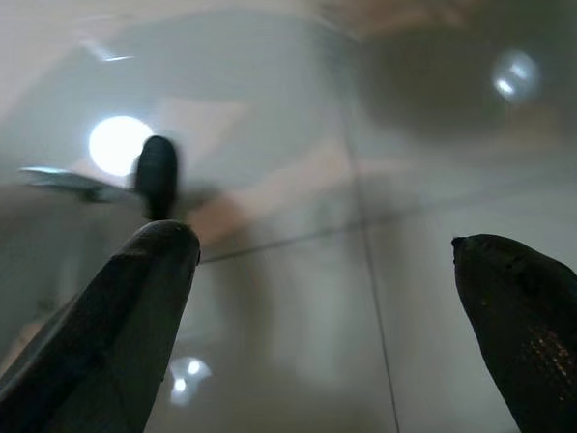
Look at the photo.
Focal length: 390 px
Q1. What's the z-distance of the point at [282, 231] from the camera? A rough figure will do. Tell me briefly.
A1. About 645 millimeters from the camera.

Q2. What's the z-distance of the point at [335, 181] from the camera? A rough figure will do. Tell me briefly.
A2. About 647 millimeters from the camera.

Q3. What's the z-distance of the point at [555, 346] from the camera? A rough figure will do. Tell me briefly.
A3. About 64 millimeters from the camera.

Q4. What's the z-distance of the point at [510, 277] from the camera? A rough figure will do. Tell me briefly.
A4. About 74 millimeters from the camera.

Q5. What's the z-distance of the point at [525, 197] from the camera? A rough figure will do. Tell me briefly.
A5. About 823 millimeters from the camera.

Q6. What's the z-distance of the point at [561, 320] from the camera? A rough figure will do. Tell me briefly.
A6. About 64 millimeters from the camera.

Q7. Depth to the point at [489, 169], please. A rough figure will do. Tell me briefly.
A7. The camera is 803 millimeters from the point at [489, 169].

